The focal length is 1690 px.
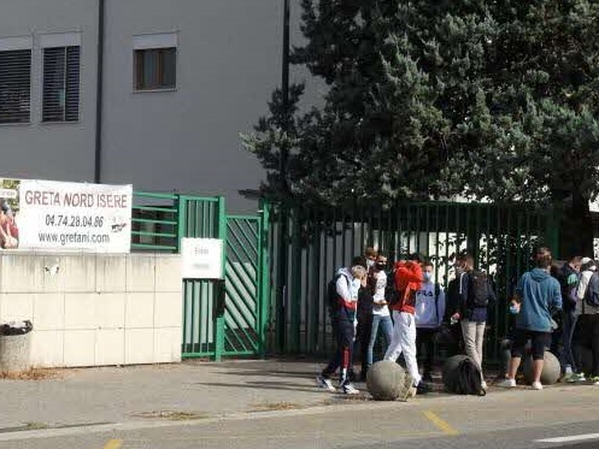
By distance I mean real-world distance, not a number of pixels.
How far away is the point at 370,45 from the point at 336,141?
1.56m

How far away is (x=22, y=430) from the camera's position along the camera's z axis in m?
15.0

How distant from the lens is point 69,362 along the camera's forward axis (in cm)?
2145

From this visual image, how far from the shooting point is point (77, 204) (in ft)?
70.4

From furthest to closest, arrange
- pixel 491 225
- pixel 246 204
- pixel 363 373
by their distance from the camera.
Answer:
pixel 246 204, pixel 491 225, pixel 363 373

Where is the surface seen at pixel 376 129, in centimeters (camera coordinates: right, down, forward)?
(115, -143, 2542)

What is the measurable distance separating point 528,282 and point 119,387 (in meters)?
5.21

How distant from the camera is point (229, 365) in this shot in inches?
926

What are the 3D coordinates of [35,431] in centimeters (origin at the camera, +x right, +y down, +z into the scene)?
(-233, 183, 1490)

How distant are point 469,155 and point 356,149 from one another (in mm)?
1949

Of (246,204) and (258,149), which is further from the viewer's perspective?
(246,204)

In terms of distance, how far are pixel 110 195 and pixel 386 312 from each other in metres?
4.17

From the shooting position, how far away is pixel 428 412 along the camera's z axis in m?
17.5

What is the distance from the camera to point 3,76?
37.6 meters

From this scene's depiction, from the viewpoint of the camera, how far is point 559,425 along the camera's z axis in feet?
53.3

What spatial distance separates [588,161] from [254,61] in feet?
38.6

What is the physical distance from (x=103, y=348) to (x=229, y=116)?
13.5 m

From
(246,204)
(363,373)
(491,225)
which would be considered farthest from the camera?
(246,204)

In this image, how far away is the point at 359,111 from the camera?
25.9m

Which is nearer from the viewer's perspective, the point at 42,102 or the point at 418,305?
the point at 418,305

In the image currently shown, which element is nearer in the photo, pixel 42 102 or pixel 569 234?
pixel 569 234

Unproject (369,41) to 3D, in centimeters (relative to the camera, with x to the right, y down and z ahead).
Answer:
(107, -279, 2581)

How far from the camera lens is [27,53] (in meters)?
37.3
